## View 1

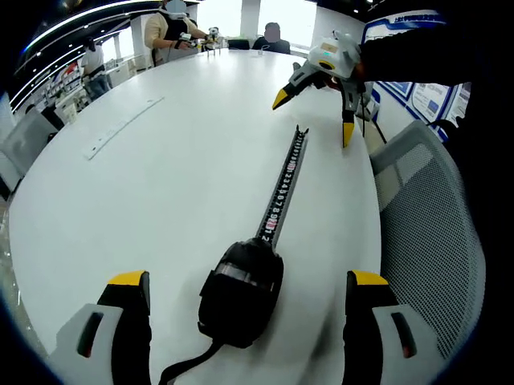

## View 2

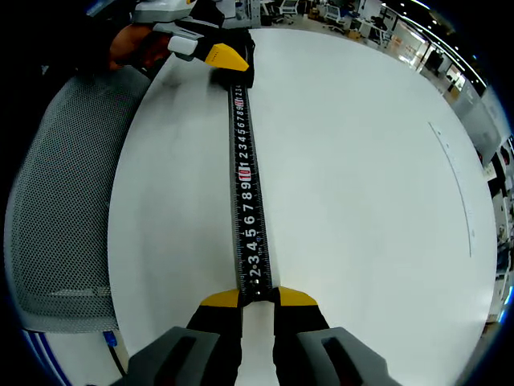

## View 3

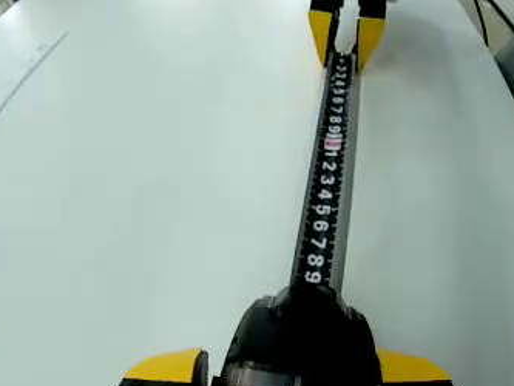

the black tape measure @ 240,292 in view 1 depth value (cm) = 8.3
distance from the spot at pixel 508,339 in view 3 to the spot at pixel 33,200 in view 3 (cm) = 35.6
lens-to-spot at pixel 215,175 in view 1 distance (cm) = 24.4
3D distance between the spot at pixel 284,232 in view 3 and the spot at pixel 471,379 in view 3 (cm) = 13.9
